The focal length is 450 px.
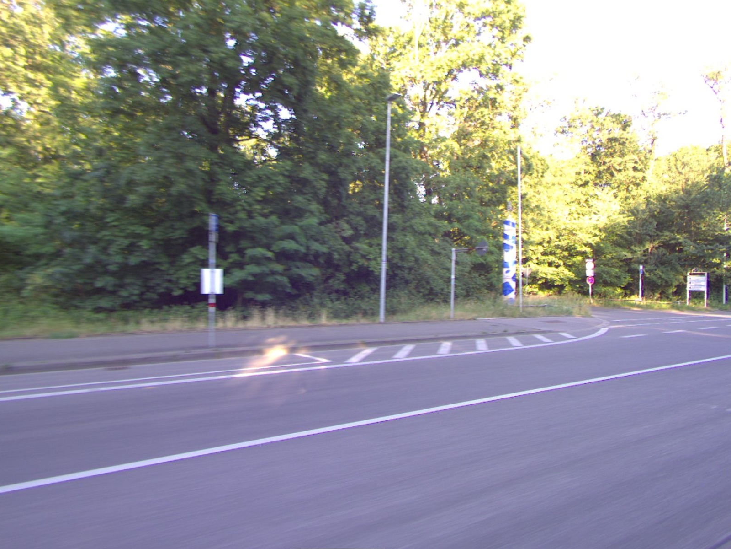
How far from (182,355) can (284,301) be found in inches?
302

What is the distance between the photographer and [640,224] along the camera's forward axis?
3591 cm

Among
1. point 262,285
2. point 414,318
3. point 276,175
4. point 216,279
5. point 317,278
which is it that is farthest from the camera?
point 317,278

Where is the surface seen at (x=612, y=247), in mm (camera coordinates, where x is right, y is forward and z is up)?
(19836, 37170, 2088)

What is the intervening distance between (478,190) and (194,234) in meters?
18.6

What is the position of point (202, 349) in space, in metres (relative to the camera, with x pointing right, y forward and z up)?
(-3.78, 10.26, -1.68)

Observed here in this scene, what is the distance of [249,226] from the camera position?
1579cm

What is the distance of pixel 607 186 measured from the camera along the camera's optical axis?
46181mm

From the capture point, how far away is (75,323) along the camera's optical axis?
41.9ft

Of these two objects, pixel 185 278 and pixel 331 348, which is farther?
pixel 185 278

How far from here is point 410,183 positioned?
1924 centimetres

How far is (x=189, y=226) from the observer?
52.4ft

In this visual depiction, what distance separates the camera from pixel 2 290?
45.5 ft

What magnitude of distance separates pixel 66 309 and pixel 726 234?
39.1 meters

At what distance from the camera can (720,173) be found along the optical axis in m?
34.5

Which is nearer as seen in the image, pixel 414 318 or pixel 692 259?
pixel 414 318

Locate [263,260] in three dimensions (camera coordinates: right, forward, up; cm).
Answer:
(-356, 1550, 48)

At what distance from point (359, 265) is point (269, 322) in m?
6.60

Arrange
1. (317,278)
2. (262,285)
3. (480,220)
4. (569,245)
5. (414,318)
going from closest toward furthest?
(262,285) < (414,318) < (317,278) < (480,220) < (569,245)

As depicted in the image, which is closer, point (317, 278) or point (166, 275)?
point (166, 275)

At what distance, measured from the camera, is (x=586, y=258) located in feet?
119

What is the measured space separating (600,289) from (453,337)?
98.7 feet

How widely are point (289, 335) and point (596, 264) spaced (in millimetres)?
32109
